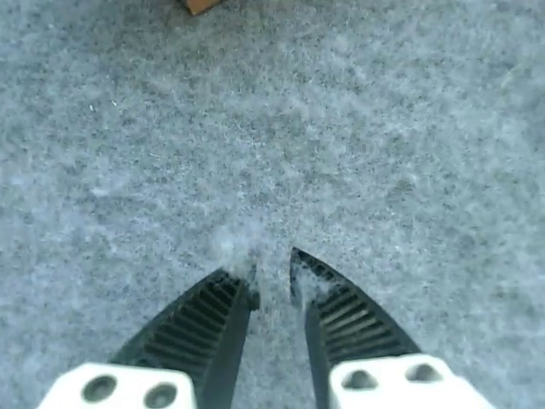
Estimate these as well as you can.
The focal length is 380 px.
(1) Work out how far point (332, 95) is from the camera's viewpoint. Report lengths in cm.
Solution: ~13.8 centimetres
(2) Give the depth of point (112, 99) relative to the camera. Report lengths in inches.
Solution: ~5.6 inches
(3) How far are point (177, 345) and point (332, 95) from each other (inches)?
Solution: ~3.8 inches
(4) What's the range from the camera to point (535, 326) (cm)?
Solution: ~13.0 centimetres
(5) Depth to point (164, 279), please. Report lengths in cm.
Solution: ~13.6 centimetres
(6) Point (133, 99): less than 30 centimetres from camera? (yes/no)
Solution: yes
